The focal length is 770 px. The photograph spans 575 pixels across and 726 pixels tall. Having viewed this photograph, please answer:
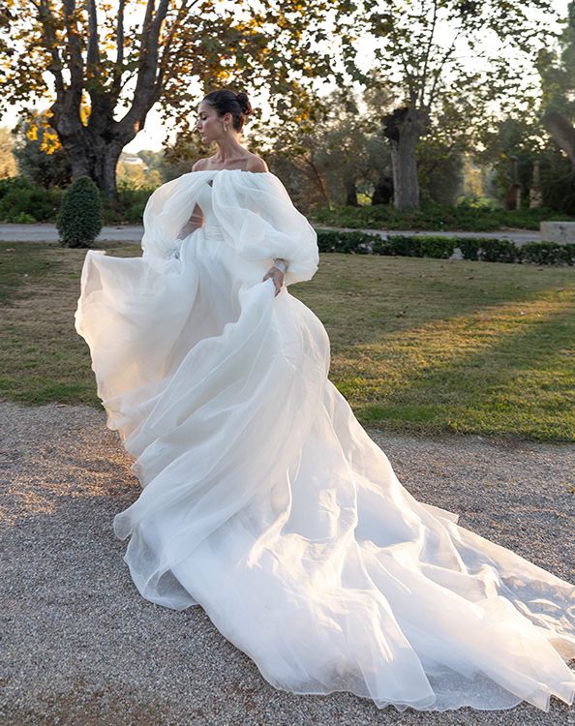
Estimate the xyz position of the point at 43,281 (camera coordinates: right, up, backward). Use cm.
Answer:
(-374, 125, -1170)

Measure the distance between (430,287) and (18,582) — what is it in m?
10.3

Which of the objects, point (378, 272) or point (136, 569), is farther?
point (378, 272)

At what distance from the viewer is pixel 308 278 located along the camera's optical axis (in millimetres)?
4121

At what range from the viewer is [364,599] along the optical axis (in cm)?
289

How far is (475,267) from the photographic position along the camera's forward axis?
15.2m

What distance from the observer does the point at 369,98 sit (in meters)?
31.8

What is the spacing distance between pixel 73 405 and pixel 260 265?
3088 mm

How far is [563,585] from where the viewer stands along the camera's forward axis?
3.34 m

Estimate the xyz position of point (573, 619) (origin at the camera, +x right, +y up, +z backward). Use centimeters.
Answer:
(116, -104, -311)

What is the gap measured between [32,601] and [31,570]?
0.29m

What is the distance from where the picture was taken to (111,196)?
2231cm

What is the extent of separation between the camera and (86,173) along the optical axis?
21.4 metres

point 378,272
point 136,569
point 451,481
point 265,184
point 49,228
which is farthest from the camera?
point 49,228

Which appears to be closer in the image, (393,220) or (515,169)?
(393,220)

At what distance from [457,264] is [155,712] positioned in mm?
13947

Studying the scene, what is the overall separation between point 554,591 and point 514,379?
4.39 m

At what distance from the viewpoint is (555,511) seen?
447 cm

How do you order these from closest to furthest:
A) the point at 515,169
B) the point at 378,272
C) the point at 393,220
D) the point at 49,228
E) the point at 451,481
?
1. the point at 451,481
2. the point at 378,272
3. the point at 49,228
4. the point at 393,220
5. the point at 515,169

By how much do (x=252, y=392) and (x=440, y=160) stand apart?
30274 millimetres

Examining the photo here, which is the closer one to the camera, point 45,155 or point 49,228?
point 49,228

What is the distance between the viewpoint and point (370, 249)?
17297mm

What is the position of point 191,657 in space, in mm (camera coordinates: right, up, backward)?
(-353, -1081, -2809)
